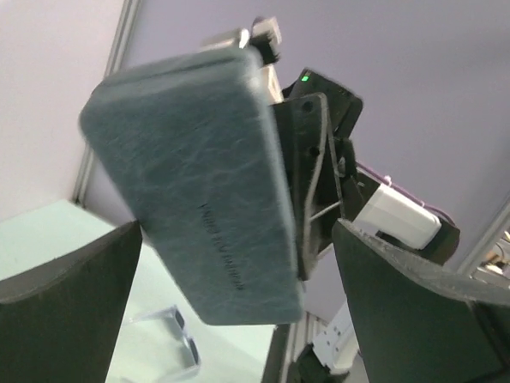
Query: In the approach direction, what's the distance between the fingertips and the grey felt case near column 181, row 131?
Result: 0.4 in
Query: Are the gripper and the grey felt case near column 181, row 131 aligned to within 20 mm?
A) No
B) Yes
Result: A) No
